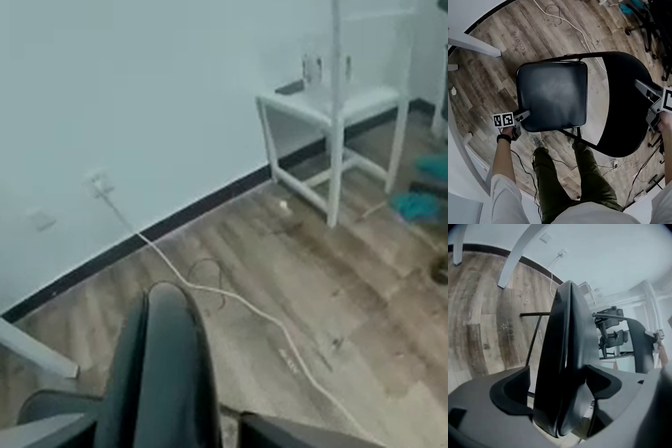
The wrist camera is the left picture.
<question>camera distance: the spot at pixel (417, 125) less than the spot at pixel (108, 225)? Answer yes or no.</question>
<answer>no</answer>
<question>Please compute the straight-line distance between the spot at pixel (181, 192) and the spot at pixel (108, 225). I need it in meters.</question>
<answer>0.319m</answer>
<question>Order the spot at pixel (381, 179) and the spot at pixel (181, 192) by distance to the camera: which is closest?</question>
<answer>the spot at pixel (181, 192)</answer>
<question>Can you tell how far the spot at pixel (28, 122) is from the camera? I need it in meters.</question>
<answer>0.738m</answer>
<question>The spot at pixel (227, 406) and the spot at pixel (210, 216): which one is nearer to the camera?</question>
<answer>the spot at pixel (227, 406)</answer>
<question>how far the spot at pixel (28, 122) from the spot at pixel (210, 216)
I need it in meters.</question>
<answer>0.897m</answer>
